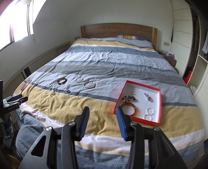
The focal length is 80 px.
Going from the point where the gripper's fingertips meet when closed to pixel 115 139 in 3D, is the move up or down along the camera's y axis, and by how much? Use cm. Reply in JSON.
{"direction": "down", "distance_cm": 15.0}

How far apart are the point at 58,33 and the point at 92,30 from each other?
0.875m

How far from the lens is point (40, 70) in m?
0.714

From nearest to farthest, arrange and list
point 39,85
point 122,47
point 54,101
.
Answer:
point 54,101 < point 39,85 < point 122,47

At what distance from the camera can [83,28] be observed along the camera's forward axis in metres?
1.575

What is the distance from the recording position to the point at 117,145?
224 millimetres

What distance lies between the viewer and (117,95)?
41.2 cm

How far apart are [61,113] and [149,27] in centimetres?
210.0

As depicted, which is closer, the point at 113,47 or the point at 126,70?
the point at 126,70

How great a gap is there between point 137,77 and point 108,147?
46.6cm

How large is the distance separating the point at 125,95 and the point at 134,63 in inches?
17.21

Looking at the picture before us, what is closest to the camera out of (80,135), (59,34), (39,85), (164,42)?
(80,135)

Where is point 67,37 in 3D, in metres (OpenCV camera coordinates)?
(-1.020, -1.417, 1.795)

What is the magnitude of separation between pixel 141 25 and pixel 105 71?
64.21 inches

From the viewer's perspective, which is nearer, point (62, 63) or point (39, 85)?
point (39, 85)

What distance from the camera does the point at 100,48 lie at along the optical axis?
117.4cm

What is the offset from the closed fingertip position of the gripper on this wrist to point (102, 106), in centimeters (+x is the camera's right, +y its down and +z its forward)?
(-0.6, 5.1, 23.3)

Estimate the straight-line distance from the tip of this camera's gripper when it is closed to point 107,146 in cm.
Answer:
19.3

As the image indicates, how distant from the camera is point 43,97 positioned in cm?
41.4

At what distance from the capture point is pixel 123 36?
1.472 meters

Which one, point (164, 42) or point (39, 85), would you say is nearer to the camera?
point (39, 85)

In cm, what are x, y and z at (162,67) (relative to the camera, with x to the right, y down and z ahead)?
(62.1, -20.8, 64.4)

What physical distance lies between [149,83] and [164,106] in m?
0.193

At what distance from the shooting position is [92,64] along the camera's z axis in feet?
2.280

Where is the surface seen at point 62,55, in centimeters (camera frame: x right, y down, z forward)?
(-62.4, -48.4, 104.0)

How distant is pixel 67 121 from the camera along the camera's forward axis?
0.297m

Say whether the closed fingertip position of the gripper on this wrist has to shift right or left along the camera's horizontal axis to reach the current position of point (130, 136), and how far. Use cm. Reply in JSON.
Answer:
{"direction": "right", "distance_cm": 2.5}
